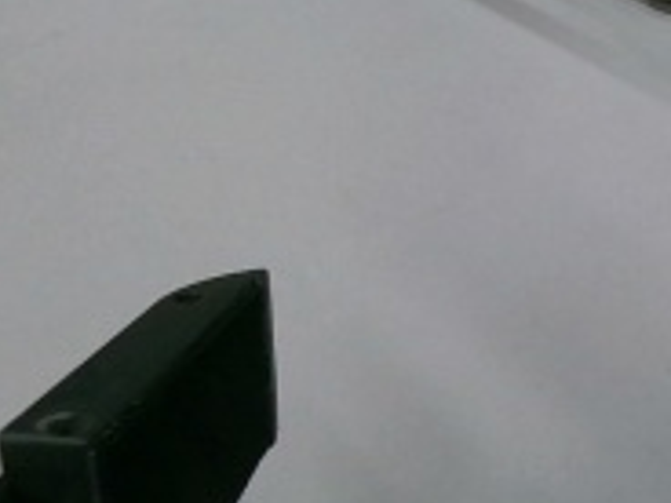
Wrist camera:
How far away from the viewer does the point at (494,143) sit? Use a full sentence.

From where the picture was taken, the point at (494,143) is about 0.191 m away.

I'd like the distance from the camera to the point at (264,329). Use a full sentence.

From the lens, the point at (264,329) is about 0.094 m away.

0.2 m: is the point at (206,373) farther than that from the camera?

no

Depth of the point at (556,464) from the viewer? Use a full sentence.

The distance between the lens and the point at (556,464) is 0.133 m.

What is the depth value of the point at (435,362)? Use a full sentence.

The estimated depth of the point at (435,362) from the camera is 0.153 m.

The point at (435,362) to the point at (494,143), how far? Use a full sentence.

A string stretched from the point at (435,362) to the point at (494,143) would measure 0.064 m.

Checking: how far is the point at (169,431) from my camera right now? Use a full sentence.

Looking through the camera, the point at (169,431) is about 0.074 m away.

I'd like the distance from the camera to the point at (395,271). Use a full sentence.

The camera sees the point at (395,271) at a depth of 0.171 m.

